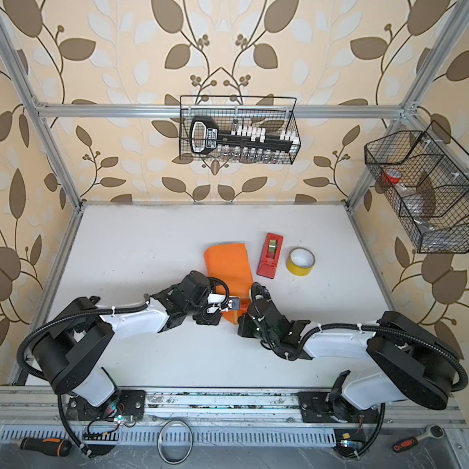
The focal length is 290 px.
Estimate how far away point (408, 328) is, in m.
0.477
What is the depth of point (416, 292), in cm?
89.6
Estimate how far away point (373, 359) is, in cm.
46.5
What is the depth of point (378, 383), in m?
0.534
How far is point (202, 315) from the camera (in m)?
0.756
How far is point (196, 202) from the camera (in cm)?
126.8
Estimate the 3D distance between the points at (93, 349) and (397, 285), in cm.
101.5
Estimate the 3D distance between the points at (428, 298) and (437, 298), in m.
0.025
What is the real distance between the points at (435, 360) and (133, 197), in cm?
108.9
